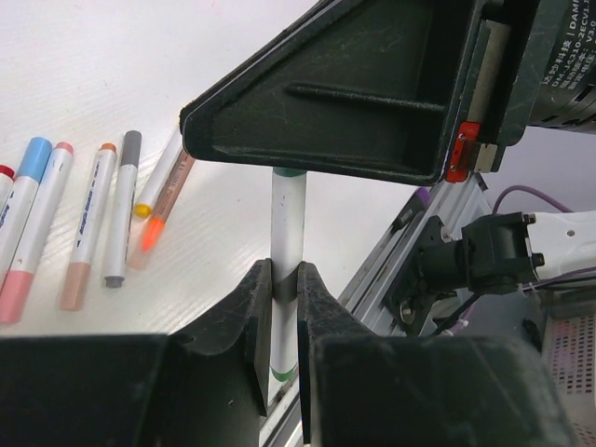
From where the camera is, is the surface at (268, 348) the more distant one compared to the surface at (122, 23)?

No

what is distance of the surface at (123, 20) to the camera
(Unit: m)

0.310

how far away is the surface at (151, 270) from the camera in this shot
(Unit: m)

0.275

The surface at (95, 107): how much farther than the surface at (302, 166) (m)?

0.162

How far from the surface at (533, 311) is the surface at (151, 270) (m)?

0.731

I want to know how far the surface at (533, 311) is from the camera. (Unit: m)

0.711

Give the 3D distance separating the surface at (123, 20) and the surface at (95, 107). (Unit: m)

0.092

